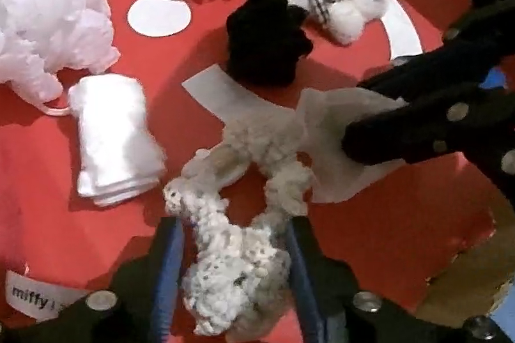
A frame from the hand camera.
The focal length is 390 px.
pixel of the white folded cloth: x=115, y=139
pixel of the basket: Not found.
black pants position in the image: Not in view.
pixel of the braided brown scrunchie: Not found.
